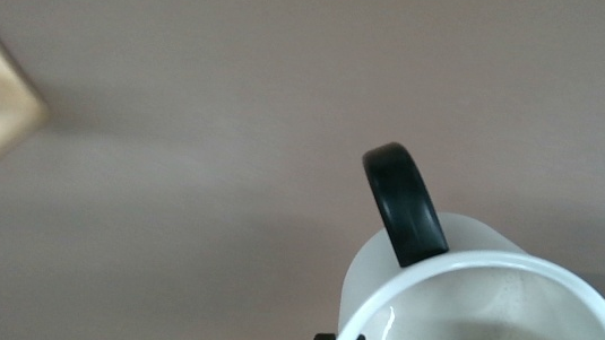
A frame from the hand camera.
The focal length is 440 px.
the depth move for the cup to reach the black loop handle, relative to the camera, is closer
To reach the horizontal middle of the picture, the black loop handle must slide left.
The cup is the target; the vertical direction the black loop handle needs to travel in the image is down.
